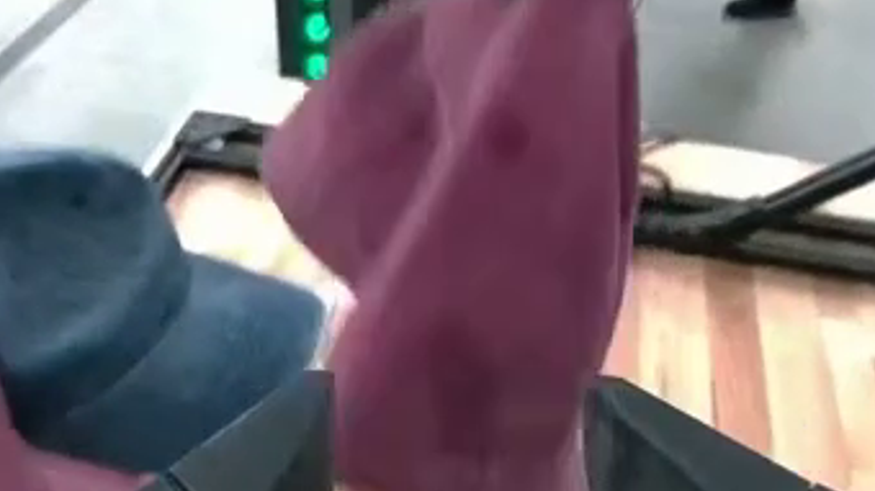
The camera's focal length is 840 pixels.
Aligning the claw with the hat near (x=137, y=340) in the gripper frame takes 0.140 m left and 0.116 m down.
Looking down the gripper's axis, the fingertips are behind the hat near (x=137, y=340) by 0.292 m.
